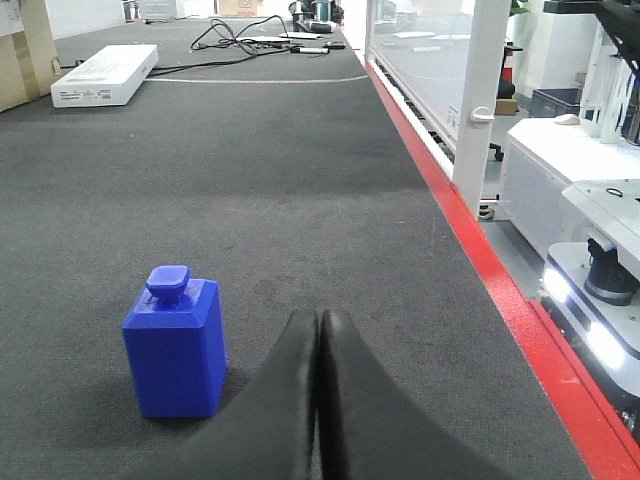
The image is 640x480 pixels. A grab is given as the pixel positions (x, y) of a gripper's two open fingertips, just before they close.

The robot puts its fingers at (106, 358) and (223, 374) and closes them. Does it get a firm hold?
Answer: No

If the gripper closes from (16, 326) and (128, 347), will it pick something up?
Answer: No

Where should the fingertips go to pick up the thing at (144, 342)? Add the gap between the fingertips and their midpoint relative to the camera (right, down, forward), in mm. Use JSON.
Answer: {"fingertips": [[118, 319], [232, 318]], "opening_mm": 68, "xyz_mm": [-86, 57, 298]}

